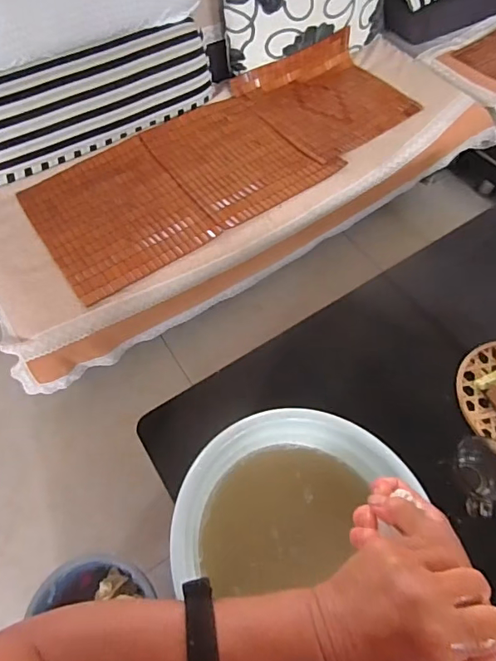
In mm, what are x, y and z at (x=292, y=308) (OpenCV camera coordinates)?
(140, -84, 1605)

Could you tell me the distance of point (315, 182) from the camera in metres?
1.385

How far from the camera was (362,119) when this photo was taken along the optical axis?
1552 millimetres

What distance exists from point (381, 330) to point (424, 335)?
0.084m

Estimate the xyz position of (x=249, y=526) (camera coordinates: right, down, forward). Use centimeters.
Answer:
(-0.3, 30.5, 80.3)

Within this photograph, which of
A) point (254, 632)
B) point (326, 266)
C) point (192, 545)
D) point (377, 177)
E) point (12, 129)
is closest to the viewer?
point (254, 632)

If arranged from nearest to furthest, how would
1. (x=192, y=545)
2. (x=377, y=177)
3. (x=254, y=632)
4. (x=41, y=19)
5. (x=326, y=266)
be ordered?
1. (x=254, y=632)
2. (x=192, y=545)
3. (x=41, y=19)
4. (x=377, y=177)
5. (x=326, y=266)

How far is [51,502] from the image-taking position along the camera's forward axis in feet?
4.183

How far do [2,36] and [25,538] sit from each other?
1.307 m

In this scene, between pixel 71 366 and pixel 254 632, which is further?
pixel 71 366

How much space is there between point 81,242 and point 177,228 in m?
0.267

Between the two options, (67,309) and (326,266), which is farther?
(326,266)

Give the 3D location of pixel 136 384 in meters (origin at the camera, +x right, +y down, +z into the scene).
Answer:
(-0.327, 0.150, 1.364)

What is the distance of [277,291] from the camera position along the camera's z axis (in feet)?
5.216

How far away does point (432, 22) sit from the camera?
68.03 inches

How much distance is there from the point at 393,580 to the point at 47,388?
1.045m

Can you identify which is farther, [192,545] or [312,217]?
[312,217]

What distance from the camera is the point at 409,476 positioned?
2.575 feet

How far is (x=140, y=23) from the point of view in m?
1.261

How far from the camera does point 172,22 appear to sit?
1319 millimetres

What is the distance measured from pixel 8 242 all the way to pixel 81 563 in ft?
2.622

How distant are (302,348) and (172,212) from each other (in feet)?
1.811

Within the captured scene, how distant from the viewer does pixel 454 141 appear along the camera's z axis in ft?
5.116
